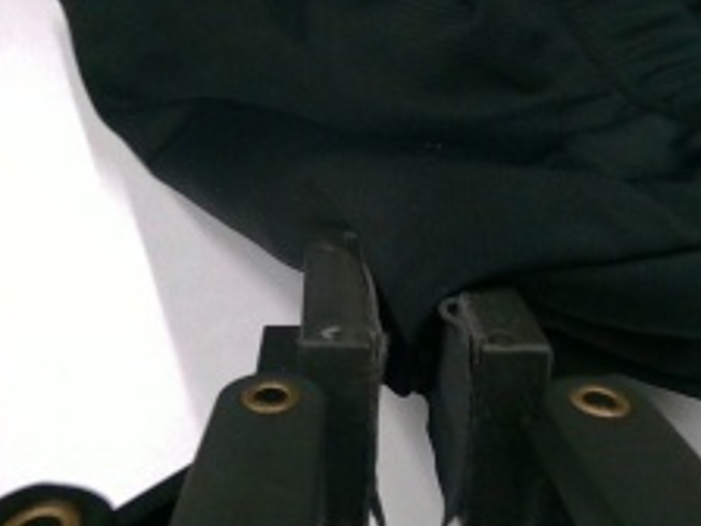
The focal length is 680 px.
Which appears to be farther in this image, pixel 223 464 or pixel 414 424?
pixel 414 424

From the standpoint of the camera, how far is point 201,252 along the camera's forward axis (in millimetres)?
177

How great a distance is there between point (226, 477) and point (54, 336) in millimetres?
124

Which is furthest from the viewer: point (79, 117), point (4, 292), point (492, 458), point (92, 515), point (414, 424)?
point (79, 117)

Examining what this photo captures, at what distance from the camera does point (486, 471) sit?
78 mm

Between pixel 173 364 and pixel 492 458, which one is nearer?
pixel 492 458

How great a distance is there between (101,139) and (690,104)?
15.4 cm

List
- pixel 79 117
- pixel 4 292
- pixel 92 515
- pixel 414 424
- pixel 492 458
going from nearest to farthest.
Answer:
1. pixel 92 515
2. pixel 492 458
3. pixel 414 424
4. pixel 4 292
5. pixel 79 117

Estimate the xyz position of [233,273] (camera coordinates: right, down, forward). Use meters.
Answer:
(-0.030, 0.003, 0.173)

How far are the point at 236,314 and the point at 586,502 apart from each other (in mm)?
119

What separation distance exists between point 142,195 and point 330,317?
0.122m

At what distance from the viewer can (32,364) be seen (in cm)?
16.2

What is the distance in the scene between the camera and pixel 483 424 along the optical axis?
76 millimetres

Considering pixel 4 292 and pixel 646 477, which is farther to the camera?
pixel 4 292

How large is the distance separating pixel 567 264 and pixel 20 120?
177 millimetres

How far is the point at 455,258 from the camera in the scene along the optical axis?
88mm

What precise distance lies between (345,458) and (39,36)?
0.662 feet

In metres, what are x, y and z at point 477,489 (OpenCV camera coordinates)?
(0.014, 0.026, 0.079)

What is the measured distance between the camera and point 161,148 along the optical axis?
0.568ft

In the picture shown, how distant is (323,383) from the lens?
7.8 centimetres

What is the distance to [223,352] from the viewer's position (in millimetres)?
162

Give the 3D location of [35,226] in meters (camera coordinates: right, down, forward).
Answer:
(-0.086, -0.010, 0.183)

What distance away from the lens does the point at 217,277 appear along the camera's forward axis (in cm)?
17.3
